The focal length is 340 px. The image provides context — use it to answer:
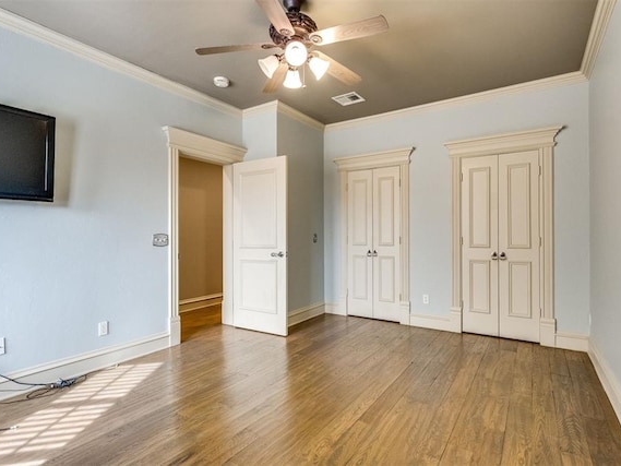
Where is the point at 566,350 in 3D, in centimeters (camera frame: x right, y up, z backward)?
(254, -117, -332)

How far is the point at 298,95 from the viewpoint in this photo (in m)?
3.96

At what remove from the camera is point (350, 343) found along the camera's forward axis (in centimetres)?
364

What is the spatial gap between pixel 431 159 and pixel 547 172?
1.23 metres

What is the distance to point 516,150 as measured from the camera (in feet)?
11.9

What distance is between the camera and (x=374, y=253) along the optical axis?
4654 millimetres

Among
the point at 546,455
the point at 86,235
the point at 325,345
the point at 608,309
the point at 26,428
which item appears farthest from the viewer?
the point at 325,345

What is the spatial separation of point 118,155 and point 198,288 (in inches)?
118

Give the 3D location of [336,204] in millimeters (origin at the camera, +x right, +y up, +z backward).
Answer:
(388, 417, -4989)

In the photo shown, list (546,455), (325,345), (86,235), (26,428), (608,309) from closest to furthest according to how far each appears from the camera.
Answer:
(546,455) < (26,428) < (608,309) < (86,235) < (325,345)

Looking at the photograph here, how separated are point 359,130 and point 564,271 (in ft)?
9.79

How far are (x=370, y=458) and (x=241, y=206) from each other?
318cm

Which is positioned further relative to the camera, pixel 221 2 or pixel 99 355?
pixel 99 355

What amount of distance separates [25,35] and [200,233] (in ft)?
11.6

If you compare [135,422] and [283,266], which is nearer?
[135,422]

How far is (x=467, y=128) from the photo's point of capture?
3.97 metres

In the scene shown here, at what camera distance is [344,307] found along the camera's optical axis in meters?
4.88

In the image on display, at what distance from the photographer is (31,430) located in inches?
82.9

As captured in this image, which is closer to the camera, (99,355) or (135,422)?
(135,422)

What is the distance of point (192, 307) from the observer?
5.50 metres

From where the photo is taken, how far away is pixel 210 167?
5894 mm

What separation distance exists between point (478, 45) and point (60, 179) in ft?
11.9

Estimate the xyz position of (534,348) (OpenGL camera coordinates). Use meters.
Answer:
(2.27, -1.17, -3.40)
